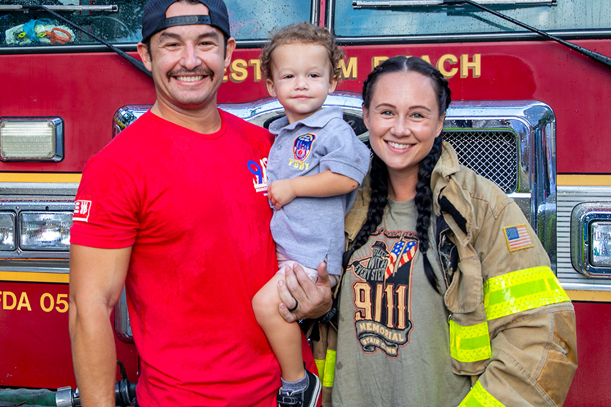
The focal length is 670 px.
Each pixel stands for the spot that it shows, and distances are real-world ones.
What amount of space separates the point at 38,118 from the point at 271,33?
3.76ft

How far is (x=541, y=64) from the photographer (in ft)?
8.45

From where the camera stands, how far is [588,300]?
2.53 m

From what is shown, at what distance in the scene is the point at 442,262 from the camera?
6.07 feet

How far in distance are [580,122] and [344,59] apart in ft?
3.10

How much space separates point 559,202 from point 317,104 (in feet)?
3.39

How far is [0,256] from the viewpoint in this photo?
9.50 ft

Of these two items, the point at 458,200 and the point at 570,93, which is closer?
the point at 458,200

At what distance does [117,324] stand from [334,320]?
1.17 metres

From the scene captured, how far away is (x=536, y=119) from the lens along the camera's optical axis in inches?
97.5

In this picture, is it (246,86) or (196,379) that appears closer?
(196,379)

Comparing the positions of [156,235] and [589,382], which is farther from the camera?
[589,382]

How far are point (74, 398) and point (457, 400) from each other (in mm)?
1606

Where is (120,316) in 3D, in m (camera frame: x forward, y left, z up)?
(2.80, 0.77, -0.47)

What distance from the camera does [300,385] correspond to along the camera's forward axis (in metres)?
1.95

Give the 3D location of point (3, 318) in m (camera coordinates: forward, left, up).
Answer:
(3.01, 1.34, -0.51)

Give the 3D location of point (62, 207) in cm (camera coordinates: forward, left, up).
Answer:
(283, 101, -2)

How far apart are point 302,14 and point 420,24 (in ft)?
1.58

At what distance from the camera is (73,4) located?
2926mm

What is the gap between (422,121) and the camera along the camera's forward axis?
1897mm

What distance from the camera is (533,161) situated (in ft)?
8.09
